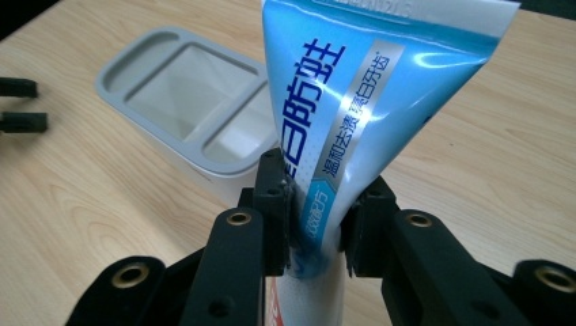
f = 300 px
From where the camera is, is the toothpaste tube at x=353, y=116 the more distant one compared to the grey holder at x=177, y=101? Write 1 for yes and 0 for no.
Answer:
0
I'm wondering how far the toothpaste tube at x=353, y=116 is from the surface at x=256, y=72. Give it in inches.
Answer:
5.3 in or so.
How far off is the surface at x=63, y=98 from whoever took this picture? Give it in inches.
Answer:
Maybe 14.8 in.
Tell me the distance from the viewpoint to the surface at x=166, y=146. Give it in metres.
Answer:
0.173 m, roughly.
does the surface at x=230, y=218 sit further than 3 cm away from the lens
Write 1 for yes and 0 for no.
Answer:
1
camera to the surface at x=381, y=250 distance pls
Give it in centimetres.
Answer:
8.1 cm.
